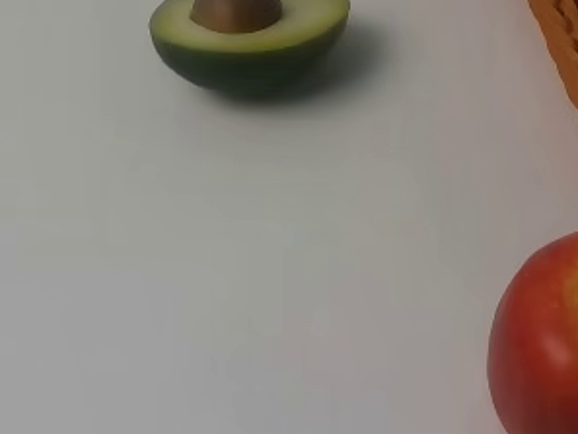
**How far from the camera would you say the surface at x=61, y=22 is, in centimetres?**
55.6 cm

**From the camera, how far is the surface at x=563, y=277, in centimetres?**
37.8 cm

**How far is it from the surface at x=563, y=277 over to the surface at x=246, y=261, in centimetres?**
13.8 cm

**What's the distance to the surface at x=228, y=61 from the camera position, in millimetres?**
491 mm

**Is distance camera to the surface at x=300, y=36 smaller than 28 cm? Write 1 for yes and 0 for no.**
0

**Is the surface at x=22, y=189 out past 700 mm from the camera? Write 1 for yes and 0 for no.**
0

